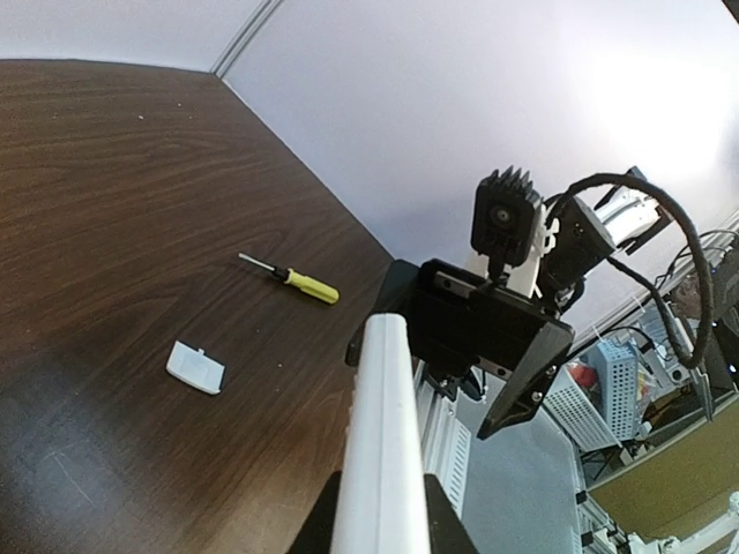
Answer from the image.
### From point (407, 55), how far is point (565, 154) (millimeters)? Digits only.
366

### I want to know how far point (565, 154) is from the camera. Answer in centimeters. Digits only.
66.4

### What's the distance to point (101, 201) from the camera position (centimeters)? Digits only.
31.6

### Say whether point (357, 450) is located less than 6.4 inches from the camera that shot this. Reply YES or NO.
YES

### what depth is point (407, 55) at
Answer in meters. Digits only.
0.678

